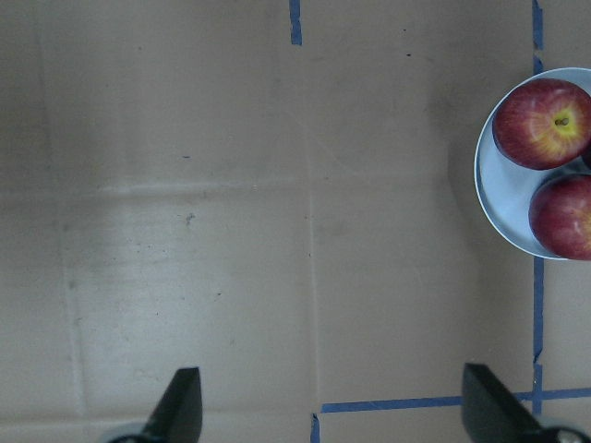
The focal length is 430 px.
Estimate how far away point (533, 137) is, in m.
0.35
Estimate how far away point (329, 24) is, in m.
0.41
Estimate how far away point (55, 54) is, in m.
0.41
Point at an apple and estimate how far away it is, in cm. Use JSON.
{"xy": [542, 120], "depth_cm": 35.2}
